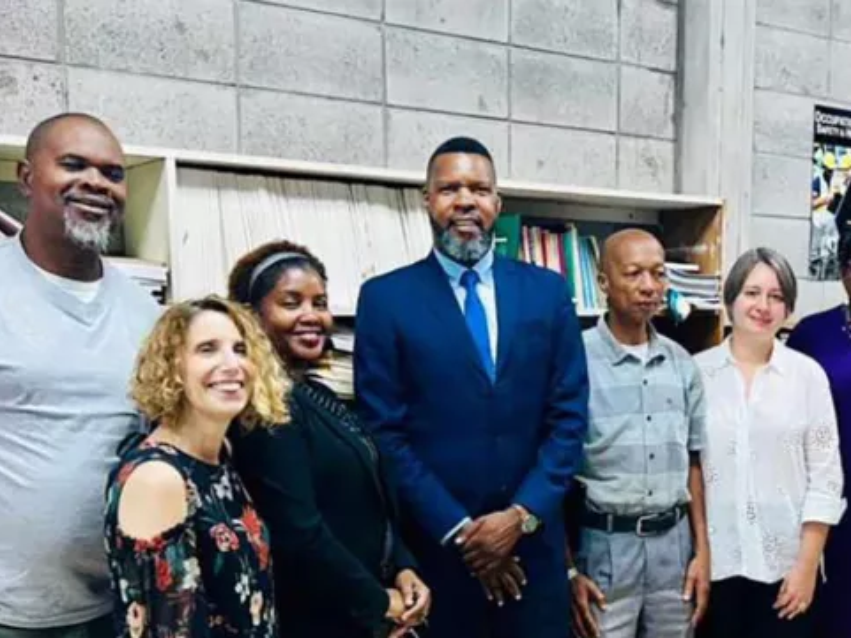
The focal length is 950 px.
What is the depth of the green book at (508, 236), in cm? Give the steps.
Opposite edges: (509, 212), (509, 257)
Real span ~ 12.9 cm
Span in pixels = 257 - 212 = 45 px
Depth = focal length * real span / span in pixels = 950 * 12.9 / 45 = 272.3 cm
